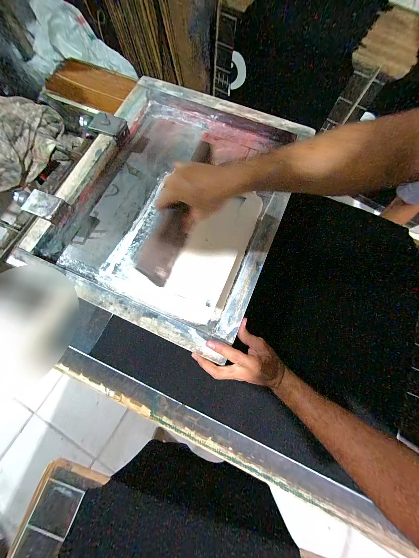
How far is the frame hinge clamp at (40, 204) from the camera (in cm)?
42.5
